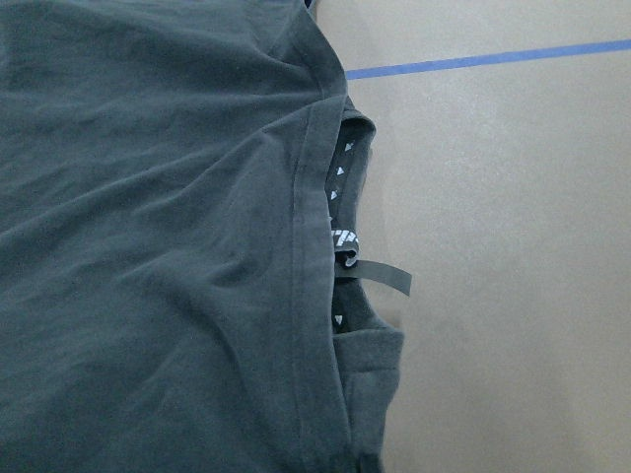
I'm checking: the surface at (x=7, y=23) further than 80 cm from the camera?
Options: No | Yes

No

